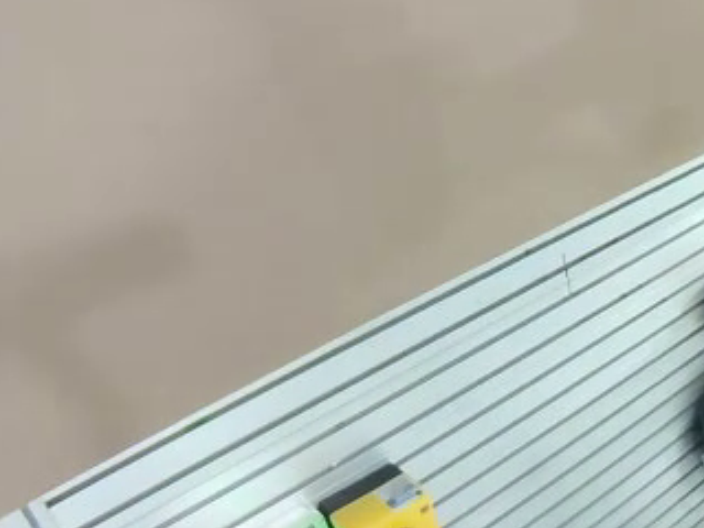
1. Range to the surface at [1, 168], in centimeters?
33.3
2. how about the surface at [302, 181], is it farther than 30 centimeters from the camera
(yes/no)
yes
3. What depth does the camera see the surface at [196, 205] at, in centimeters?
38.1
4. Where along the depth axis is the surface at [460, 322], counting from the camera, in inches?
25.6
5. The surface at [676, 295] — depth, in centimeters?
77.5
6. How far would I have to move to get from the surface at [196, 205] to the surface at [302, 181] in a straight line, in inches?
2.2
